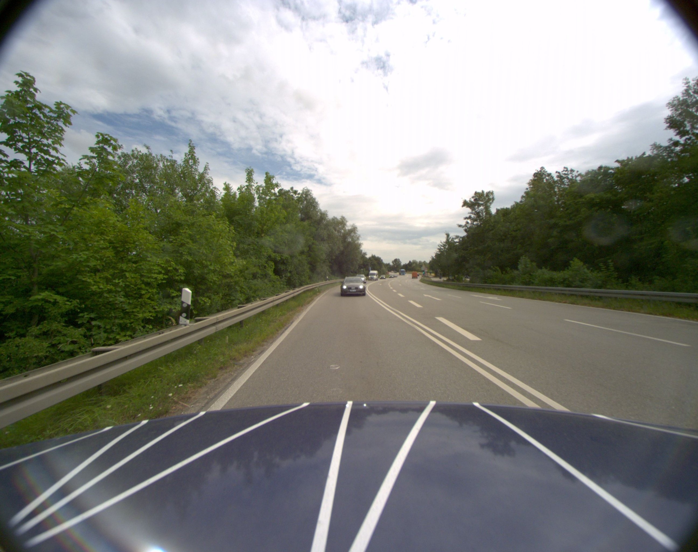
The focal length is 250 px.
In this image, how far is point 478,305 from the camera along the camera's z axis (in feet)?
41.5

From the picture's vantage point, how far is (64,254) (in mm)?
4870

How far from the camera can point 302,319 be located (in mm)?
9389

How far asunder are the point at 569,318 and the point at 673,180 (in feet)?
48.4

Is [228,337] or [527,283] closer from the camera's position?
[228,337]

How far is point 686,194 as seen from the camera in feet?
45.2

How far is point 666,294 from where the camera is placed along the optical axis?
10.0 metres

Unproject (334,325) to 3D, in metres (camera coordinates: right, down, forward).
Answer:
(-0.53, 1.57, 8.23)

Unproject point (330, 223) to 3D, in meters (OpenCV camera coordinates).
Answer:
(-3.08, -8.49, 37.96)

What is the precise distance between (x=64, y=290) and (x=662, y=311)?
55.3ft

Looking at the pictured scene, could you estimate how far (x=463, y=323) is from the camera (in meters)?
8.14

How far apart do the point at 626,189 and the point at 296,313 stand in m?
24.7

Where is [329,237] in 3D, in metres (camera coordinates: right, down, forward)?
(-3.57, -7.10, 41.81)

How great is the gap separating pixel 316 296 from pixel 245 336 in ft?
39.7

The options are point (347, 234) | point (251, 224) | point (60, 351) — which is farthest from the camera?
point (347, 234)

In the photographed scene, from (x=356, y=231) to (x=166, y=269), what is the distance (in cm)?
4847

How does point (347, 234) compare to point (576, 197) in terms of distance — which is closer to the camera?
point (576, 197)

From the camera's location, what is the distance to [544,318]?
8737 millimetres

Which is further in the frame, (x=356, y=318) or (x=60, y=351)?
(x=356, y=318)

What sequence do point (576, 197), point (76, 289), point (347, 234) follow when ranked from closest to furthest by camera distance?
1. point (76, 289)
2. point (576, 197)
3. point (347, 234)

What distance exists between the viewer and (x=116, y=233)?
4.92 m

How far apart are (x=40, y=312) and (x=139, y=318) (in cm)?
141

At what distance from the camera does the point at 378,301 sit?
15.0 m
